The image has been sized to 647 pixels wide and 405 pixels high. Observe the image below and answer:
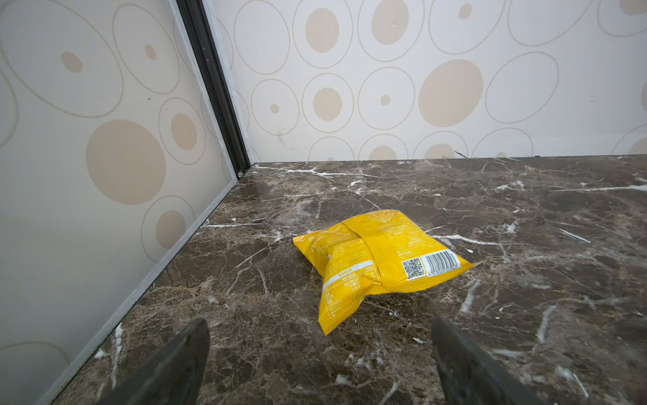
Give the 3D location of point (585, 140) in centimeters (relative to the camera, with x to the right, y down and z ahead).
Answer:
(47.9, -10.4, 40.7)

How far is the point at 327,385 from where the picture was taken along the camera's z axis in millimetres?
171

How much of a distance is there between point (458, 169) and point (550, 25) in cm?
22.9

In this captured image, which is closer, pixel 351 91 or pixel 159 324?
pixel 159 324

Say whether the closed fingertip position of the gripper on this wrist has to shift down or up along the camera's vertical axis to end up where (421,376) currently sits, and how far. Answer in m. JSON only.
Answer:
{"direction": "down", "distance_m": 0.070}

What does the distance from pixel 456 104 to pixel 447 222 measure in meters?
0.243

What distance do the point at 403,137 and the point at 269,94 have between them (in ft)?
0.934

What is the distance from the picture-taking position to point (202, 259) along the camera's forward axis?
288mm

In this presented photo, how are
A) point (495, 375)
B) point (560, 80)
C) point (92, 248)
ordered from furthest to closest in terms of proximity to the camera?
1. point (560, 80)
2. point (92, 248)
3. point (495, 375)

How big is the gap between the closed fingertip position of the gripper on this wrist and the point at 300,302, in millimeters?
140

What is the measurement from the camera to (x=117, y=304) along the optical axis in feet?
0.945

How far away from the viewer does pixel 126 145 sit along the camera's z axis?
302 mm

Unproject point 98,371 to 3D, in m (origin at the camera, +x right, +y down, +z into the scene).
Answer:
(-0.194, 0.137, 0.197)

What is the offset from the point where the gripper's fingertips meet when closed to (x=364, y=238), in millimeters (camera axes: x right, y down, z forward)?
(40, -21, 107)

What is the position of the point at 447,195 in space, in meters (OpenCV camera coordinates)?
(0.188, -0.009, 0.334)

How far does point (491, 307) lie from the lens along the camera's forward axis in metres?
0.202

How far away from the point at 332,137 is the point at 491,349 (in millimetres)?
404

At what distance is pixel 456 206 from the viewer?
31.5 cm

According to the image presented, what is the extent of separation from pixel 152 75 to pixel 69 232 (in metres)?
0.229

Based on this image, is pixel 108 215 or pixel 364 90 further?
pixel 364 90

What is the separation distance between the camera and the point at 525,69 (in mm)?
371

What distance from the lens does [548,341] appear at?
17.7 centimetres

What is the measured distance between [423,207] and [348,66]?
0.271m

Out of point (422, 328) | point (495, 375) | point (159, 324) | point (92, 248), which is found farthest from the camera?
point (92, 248)

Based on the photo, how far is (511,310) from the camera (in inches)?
7.78

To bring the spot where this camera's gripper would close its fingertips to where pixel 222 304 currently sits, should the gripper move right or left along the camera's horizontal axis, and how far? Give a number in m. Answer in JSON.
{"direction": "left", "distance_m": 0.101}
